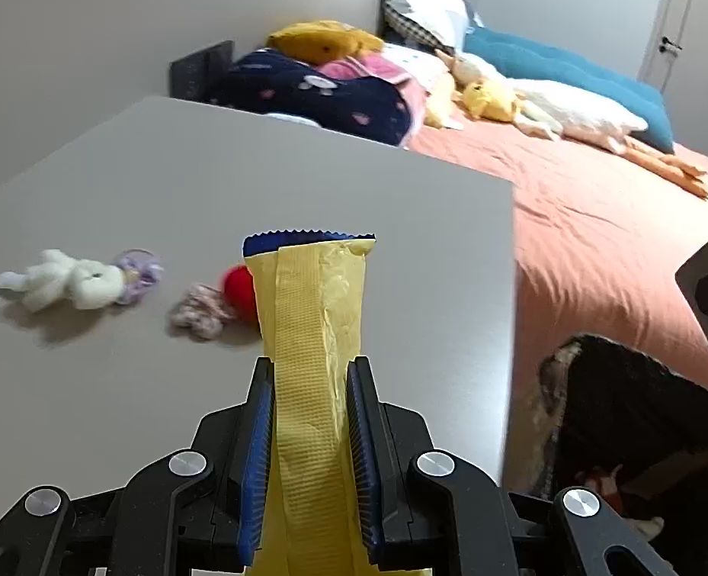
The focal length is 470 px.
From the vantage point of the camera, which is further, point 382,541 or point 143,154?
point 143,154

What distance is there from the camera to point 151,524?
0.06m

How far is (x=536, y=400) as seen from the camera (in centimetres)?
41.3

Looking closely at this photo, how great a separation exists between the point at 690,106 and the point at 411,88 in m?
2.71

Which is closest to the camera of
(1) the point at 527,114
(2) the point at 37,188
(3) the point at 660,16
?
(2) the point at 37,188

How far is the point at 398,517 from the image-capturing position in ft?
0.23

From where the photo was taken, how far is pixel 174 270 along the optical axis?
32.2 cm

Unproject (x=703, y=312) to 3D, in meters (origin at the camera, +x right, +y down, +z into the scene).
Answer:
(0.157, 0.012, 0.167)

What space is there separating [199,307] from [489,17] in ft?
9.61

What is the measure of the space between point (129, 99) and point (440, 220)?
16.70 inches

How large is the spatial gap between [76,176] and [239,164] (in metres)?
0.17

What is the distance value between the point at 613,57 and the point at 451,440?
10.183 feet

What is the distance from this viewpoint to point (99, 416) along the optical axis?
0.23 metres

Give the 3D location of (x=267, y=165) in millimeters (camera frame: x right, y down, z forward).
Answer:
(-85, -122, 454)

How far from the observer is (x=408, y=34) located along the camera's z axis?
1.72 m

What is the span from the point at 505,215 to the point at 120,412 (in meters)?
0.39

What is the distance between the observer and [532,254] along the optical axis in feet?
3.06

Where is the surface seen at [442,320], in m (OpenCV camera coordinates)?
(0.063, 0.023, 0.329)

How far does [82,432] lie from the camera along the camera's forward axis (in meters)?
0.21

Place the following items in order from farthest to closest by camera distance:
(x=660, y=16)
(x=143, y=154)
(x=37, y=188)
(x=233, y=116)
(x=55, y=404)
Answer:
1. (x=660, y=16)
2. (x=233, y=116)
3. (x=143, y=154)
4. (x=37, y=188)
5. (x=55, y=404)

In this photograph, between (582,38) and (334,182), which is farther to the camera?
(582,38)

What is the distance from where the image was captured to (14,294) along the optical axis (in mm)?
274

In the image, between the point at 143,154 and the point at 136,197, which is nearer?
the point at 136,197
